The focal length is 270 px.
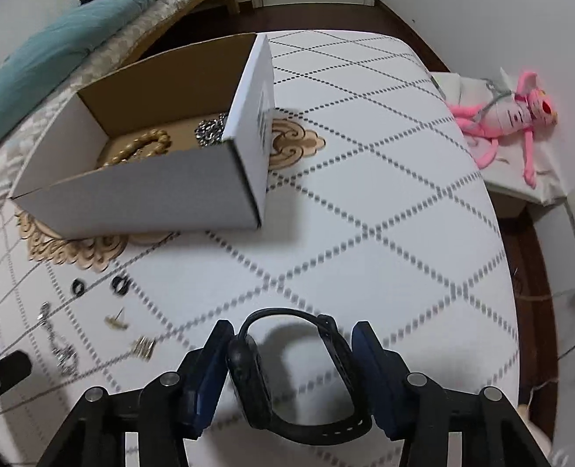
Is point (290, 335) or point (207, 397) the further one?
point (290, 335)

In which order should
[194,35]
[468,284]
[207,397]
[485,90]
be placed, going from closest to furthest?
[207,397]
[468,284]
[485,90]
[194,35]

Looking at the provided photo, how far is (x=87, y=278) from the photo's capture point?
0.511 feet

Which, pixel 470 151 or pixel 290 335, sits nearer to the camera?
pixel 290 335

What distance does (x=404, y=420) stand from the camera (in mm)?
55

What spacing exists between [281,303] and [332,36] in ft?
1.09

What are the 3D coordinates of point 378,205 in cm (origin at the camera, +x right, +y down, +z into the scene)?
(5.5, -1.8, 15.9)

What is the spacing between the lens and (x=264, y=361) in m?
0.12

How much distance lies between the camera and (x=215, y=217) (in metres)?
0.15

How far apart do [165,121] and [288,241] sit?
166 mm

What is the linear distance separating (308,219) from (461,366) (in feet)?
0.40

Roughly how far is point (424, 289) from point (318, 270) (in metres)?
0.06

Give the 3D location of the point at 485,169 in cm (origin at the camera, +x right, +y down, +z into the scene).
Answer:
(42.6, -15.1, 46.0)

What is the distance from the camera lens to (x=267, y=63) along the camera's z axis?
5.96 inches

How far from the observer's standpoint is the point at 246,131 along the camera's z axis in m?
0.11

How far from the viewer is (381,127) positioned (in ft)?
0.62

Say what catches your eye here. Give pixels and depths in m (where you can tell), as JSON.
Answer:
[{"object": "pink plush toy", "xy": [509, 118]}, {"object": "beaded bracelet", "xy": [141, 146]}, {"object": "open white cardboard box", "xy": [154, 196], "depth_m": 0.126}, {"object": "white table", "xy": [382, 222], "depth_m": 0.154}, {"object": "silver chain", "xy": [209, 131]}, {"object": "black watch", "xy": [294, 380], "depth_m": 0.119}]

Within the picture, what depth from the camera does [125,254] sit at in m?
0.16
